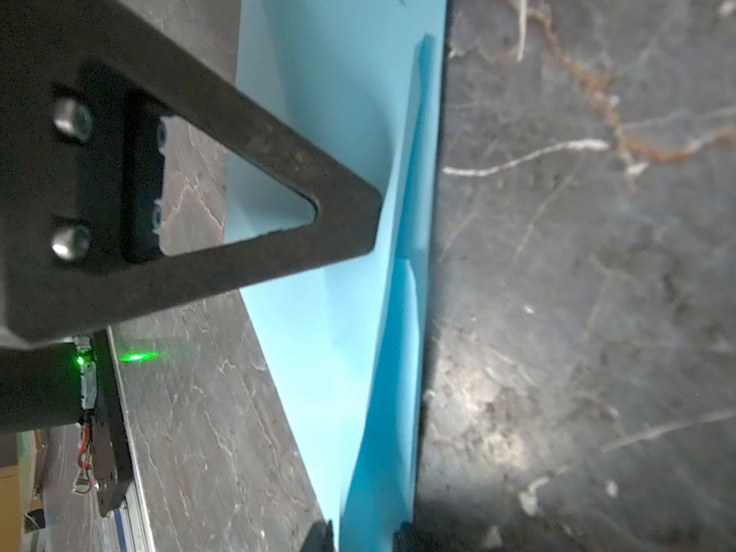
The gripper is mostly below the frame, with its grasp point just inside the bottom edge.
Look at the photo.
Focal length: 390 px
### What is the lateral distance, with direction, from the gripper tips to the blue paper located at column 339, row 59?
0.5 centimeters to the left.

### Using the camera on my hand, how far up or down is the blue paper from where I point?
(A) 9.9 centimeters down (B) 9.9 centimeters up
(B) 9.9 centimeters up

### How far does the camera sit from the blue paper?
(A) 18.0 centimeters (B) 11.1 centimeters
(B) 11.1 centimeters

